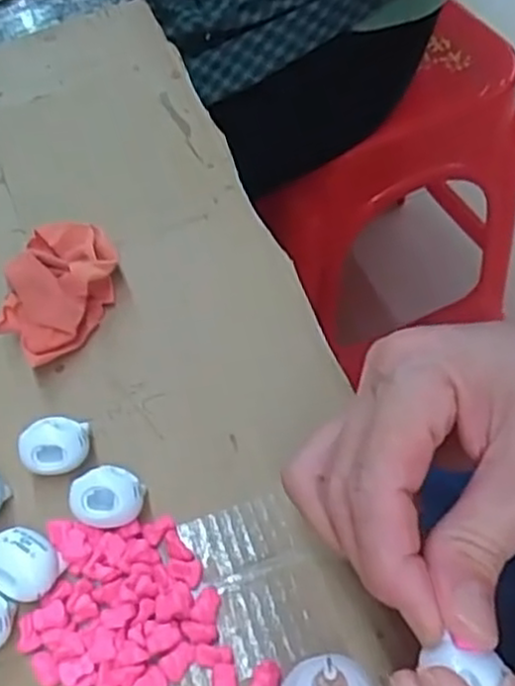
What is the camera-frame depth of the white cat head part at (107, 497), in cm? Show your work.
Edge pixels: (68, 497), (145, 497)
Actual span across the view ≈ 2.7 cm
Apparent span = 145 - 68 = 77 px
Focal length ≈ 730 px
Depth = focal length · actual span / apparent span = 730 · 2.7 / 77 = 25.6 cm
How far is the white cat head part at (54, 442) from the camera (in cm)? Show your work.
Edge pixels: (17, 446), (90, 446)
Actual span across the view ≈ 2.8 cm
Apparent span = 90 - 17 = 73 px
Depth = focal length · actual span / apparent span = 730 · 2.8 / 73 = 28.0 cm
